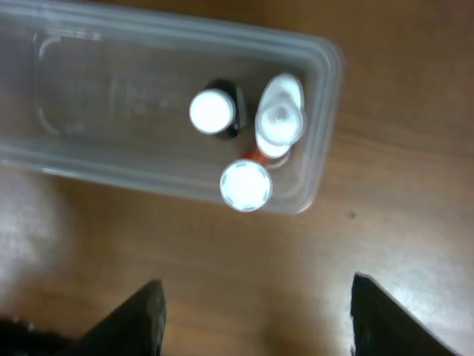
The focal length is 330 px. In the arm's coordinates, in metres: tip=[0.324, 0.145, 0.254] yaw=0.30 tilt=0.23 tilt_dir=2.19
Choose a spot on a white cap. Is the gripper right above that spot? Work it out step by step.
White cap: pixel (244, 179)
Going straight down, the gripper lands at: (260, 192)
Gap right in the picture ≈ -0.011 m
Gap up in the picture ≈ 0.010 m
Picture right, in the arm's axes = (cos(yaw), sin(yaw)) = (cos(0.30), sin(0.30)) = (0.955, 0.296)
Picture up, in the arm's axes = (-sin(yaw), cos(yaw)) = (-0.296, 0.955)
Move = gap right × picture right + gap up × picture up = -0.011 × (0.955, 0.296) + 0.010 × (-0.296, 0.955) = (-0.013, 0.006) m
Goal = tip + move = (0.324, 0.145) + (-0.013, 0.006) = (0.311, 0.151) m
Distance to move = √((-0.013)² + 0.006²) = 0.014 m
Lined up (within 0.02 m)? 0.014 < 0.02, so yes
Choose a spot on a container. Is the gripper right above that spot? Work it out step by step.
Container: pixel (79, 76)
Going straight down, the gripper lands at: (260, 192)
Gap right in the picture ≈ -0.203 m
Gap up in the picture ≈ 0.091 m
Picture right, in the arm's axes = (cos(yaw), sin(yaw)) = (cos(0.30), sin(0.30)) = (0.955, 0.296)
Picture up, in the arm's axes = (-sin(yaw), cos(yaw)) = (-0.296, 0.955)
Move = gap right × picture right + gap up × picture up = -0.203 × (0.955, 0.296) + 0.091 × (-0.296, 0.955) = (-0.221, 0.027) m
Goal = tip + move = (0.324, 0.145) + (-0.221, 0.027) = (0.103, 0.172) m
Distance to move = √((-0.221)² + 0.027²) = 0.223 m
Lined up (within 0.02 m)? 0.223 ≥ 0.02, so no
